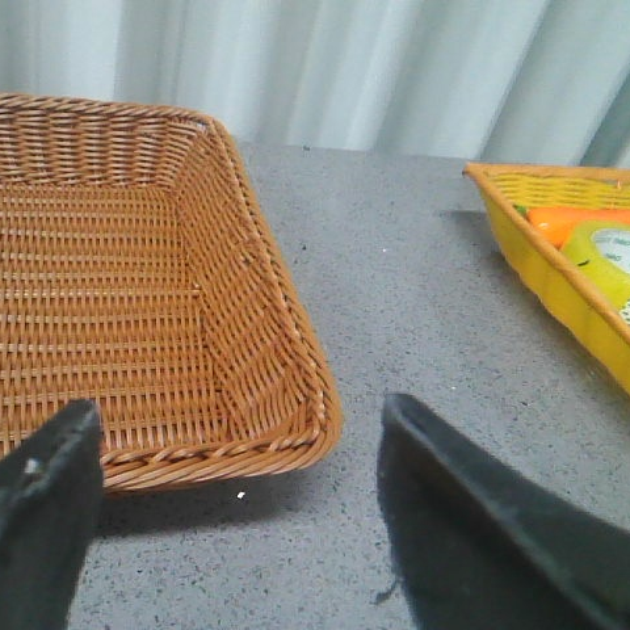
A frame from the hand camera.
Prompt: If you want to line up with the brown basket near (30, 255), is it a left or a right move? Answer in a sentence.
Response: To bring the tool in line with the brown basket near (30, 255), nudge it left.

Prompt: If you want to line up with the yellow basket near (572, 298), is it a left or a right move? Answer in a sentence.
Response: To bring the tool in line with the yellow basket near (572, 298), nudge it right.

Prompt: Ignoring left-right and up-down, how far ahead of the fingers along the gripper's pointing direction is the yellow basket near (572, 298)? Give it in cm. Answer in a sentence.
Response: To be level with the yellow basket near (572, 298), the gripper must still advance 31 cm.

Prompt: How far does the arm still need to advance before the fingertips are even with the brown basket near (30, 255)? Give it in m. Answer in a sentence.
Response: Along where the gripper points, the separation between its tips and the brown basket near (30, 255) is 0.30 m.

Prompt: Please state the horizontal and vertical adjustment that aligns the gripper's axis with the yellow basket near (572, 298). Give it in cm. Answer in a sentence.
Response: The sideways and vertical offset from the gripper's axis to the yellow basket near (572, 298) is 23 cm to the right and 9 cm down.

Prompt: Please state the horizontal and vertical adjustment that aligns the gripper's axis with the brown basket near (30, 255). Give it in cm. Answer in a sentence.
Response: To center the brown basket near (30, 255) on the tool axis, the gripper moves 13 cm to the left and 5 cm down.

